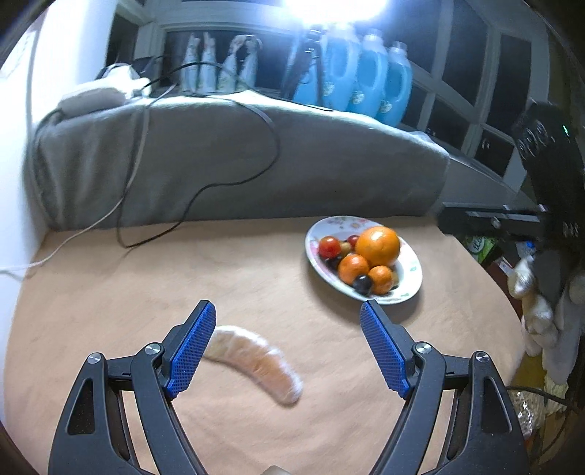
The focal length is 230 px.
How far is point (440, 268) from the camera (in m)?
0.346
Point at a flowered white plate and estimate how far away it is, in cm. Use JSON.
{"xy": [338, 226], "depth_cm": 35.7}
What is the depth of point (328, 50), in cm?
44.2
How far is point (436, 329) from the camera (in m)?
0.239
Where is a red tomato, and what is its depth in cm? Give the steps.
Location: (329, 248)
Opposite edges: (329, 235), (329, 258)
Apparent span = 258 − 235 = 23 px
Physical span ≈ 2.9 cm
Distance = focal length × physical span / apparent span = 230 × 2.9 / 23 = 29.0 cm
